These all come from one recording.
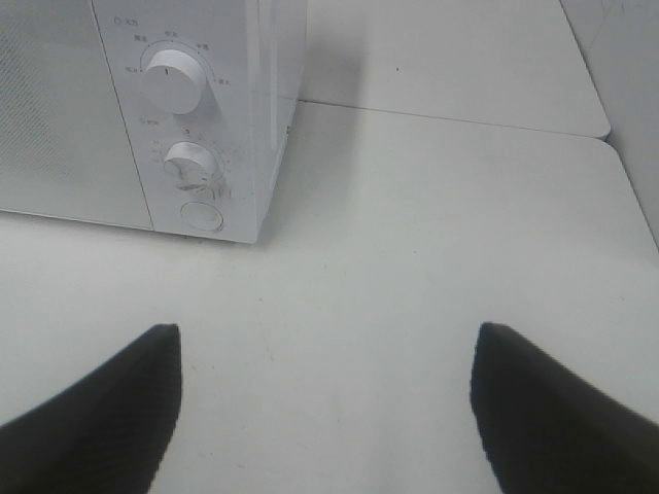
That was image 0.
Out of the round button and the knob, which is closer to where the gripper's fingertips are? the knob
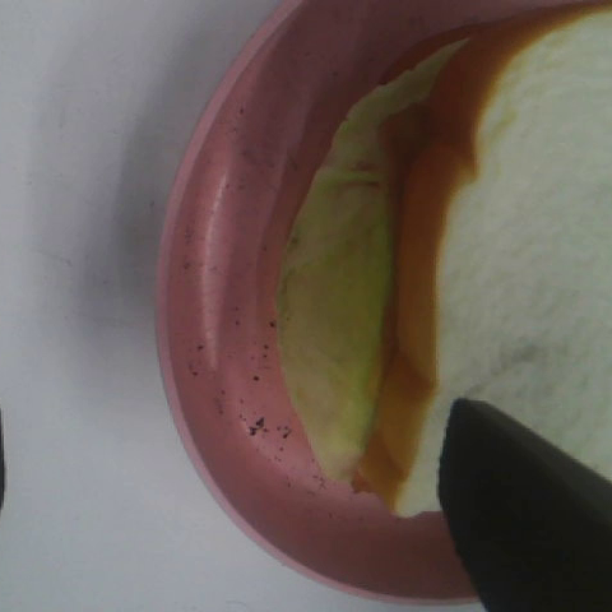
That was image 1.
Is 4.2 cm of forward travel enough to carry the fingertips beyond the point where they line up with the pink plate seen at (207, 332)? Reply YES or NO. NO
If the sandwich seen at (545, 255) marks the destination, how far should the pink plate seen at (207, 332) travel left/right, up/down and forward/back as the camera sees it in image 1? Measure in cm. right 8.6 cm, up 2.2 cm, back 3.5 cm
